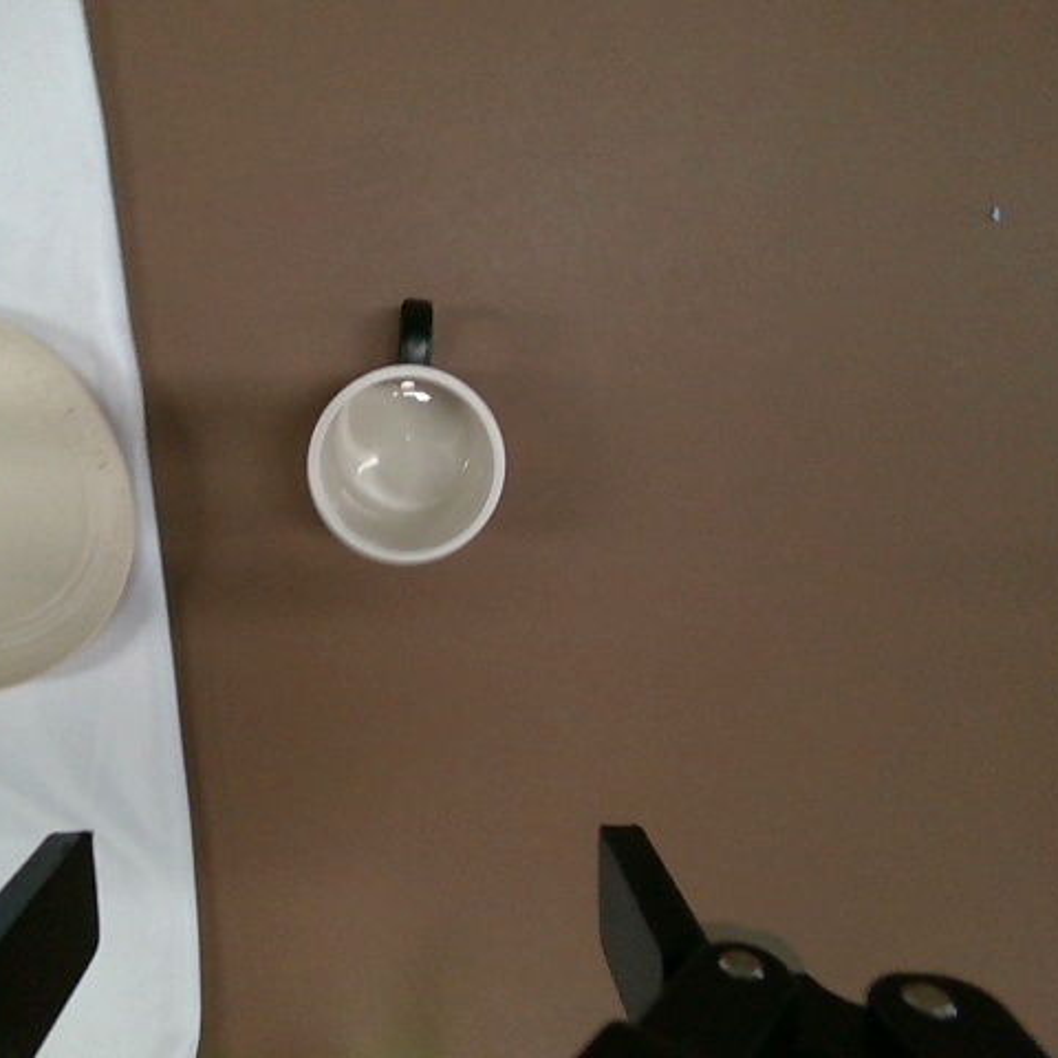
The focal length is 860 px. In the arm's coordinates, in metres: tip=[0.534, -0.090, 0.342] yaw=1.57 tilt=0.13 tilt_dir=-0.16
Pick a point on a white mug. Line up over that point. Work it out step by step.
White mug: at (406, 466)
Spot straight below the gripper: (392, 488)
Offset right in the picture ~ 0.009 m
Offset up in the picture ~ 0.013 m
Picture right, in the arm's axes = (cos(yaw), sin(yaw)) = (cos(1.57), sin(1.57)) = (0.001, 1.000)
Picture up, in the arm's axes = (-sin(yaw), cos(yaw)) = (-1.000, 0.001)
Move = offset right * picture right + offset up * picture up = 0.009 * (0.001, 1.000) + 0.013 * (-1.000, 0.001) = (-0.013, 0.009) m
New position = tip + move = (0.534, -0.090) + (-0.013, 0.009) = (0.521, -0.081) m
Length of the move = sqrt((-0.013)**2 + 0.009**2) = 0.016 m
Lined up already (within 0.02 m)? 0.016 < 0.02, so yes
